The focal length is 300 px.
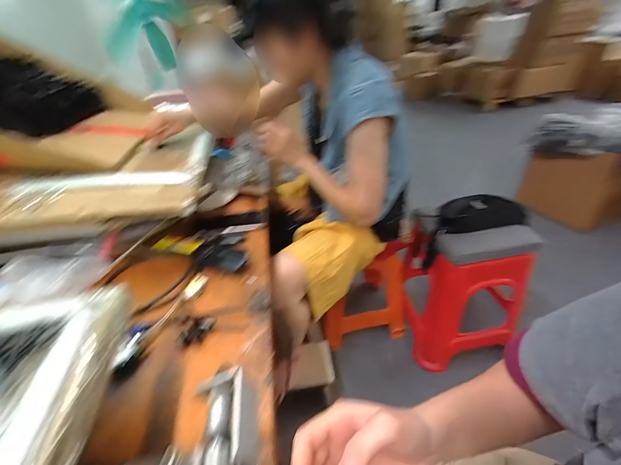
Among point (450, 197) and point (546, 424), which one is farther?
point (450, 197)

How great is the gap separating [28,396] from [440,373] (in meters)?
1.16

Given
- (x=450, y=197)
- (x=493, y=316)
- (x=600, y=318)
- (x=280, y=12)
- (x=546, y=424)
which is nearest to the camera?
(x=600, y=318)

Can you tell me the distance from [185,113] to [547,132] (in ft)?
6.07

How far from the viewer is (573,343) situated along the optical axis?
0.25 meters

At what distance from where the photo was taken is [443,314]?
1.02 metres

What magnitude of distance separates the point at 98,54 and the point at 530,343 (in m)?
2.18

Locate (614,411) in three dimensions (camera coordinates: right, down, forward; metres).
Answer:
(0.200, 0.118, 0.196)

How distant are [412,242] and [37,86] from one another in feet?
3.66

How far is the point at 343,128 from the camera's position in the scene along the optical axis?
65.2cm

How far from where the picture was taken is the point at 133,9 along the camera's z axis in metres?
1.21

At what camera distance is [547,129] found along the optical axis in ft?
5.36

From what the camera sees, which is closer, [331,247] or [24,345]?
[24,345]

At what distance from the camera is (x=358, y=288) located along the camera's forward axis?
1.44 meters

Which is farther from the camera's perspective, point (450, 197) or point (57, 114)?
point (450, 197)

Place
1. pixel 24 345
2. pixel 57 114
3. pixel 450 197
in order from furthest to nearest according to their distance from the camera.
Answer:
1. pixel 450 197
2. pixel 57 114
3. pixel 24 345

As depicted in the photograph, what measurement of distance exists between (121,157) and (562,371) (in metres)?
0.80

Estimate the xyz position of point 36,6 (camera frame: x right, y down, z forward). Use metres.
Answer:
(-1.307, -1.083, 1.423)

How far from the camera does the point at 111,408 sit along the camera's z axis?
13.94 inches

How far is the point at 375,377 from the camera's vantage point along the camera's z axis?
3.458 ft

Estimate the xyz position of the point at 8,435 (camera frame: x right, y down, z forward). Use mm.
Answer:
(-210, 141, 207)

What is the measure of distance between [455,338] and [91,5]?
212.3cm

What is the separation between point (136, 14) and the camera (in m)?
1.22
